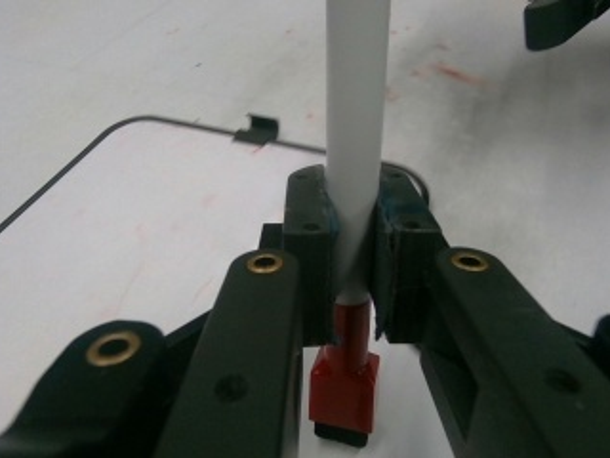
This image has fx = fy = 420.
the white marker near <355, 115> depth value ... 80 millimeters
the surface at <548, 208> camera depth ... 167 millimeters
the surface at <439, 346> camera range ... 73 millimeters
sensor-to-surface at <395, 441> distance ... 111 millimeters
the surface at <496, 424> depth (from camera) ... 50 millimeters
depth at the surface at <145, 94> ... 241 millimeters
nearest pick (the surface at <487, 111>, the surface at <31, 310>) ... the surface at <31, 310>
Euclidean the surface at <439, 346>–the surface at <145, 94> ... 226 millimeters
